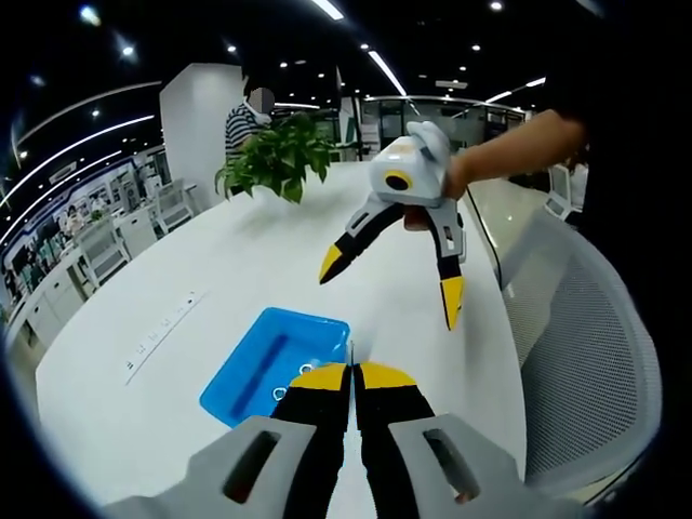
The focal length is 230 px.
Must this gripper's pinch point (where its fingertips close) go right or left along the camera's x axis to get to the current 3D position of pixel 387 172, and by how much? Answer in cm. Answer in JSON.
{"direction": "right", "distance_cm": 3.1}

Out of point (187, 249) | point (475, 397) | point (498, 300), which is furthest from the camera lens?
point (187, 249)

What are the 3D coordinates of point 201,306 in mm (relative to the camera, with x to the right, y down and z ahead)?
(-298, 92, 380)

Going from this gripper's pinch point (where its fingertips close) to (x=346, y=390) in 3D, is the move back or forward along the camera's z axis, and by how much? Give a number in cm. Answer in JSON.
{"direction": "back", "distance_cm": 2.5}

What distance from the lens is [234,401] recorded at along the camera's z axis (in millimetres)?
213

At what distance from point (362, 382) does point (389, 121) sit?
643.1cm

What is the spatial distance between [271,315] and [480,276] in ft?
1.238

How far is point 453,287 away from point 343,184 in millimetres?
977

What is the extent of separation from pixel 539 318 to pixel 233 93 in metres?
4.017

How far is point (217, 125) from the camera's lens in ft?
7.957

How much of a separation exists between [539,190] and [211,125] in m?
6.062

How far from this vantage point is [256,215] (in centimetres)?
80.1

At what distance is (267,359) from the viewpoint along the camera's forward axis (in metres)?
0.277

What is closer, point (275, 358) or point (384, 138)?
point (275, 358)

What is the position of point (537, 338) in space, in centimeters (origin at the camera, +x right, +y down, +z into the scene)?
(28.9, 12.1, 24.9)

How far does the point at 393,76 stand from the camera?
3800 millimetres

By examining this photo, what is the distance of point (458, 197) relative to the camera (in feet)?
0.818

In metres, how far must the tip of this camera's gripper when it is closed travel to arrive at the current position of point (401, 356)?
0.183

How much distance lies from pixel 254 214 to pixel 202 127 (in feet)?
8.956

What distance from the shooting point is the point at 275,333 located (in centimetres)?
30.4

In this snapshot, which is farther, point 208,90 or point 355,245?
point 208,90

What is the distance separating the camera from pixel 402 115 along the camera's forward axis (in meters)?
5.006

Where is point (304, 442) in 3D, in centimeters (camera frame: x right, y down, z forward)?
(-1.3, 4.9, 4.6)

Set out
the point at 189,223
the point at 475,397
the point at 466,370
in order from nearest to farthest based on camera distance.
1. the point at 475,397
2. the point at 466,370
3. the point at 189,223

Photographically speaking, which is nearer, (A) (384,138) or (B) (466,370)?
(B) (466,370)

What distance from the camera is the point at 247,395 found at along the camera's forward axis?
227 millimetres

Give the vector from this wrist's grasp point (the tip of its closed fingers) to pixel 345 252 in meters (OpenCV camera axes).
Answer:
(-0.010, -0.068, 0.155)
